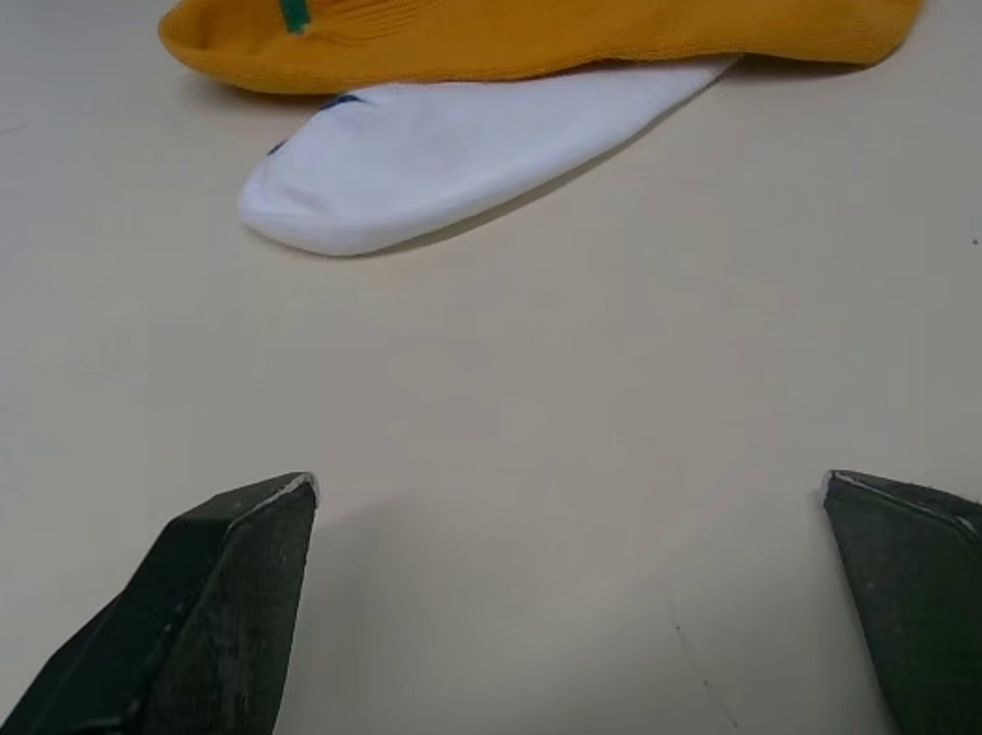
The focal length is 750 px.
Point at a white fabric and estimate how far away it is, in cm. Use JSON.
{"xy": [391, 165], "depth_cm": 17.2}
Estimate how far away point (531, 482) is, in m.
0.12
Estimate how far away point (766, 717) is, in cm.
8.8
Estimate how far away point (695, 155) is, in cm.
16.9
